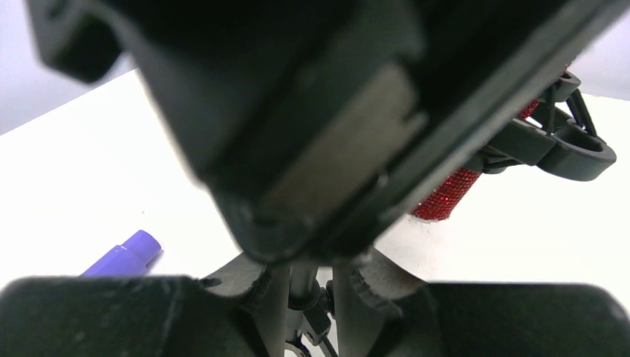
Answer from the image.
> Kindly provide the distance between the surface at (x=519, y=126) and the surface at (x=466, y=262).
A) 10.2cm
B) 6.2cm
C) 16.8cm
C) 16.8cm
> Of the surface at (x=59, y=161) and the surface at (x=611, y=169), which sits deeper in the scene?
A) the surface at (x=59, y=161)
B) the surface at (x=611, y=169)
A) the surface at (x=59, y=161)
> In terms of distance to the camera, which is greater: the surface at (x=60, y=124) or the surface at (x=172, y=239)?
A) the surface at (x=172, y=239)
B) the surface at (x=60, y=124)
B) the surface at (x=60, y=124)
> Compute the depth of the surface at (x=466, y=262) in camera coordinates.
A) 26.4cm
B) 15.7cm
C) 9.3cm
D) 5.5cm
A) 26.4cm
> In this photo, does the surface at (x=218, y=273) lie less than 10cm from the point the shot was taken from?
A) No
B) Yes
B) Yes
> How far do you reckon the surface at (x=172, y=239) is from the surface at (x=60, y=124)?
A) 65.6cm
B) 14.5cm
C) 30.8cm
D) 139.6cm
C) 30.8cm
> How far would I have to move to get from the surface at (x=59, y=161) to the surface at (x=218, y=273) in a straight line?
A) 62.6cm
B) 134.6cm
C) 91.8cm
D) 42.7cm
D) 42.7cm
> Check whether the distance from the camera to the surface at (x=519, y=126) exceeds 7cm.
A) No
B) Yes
B) Yes
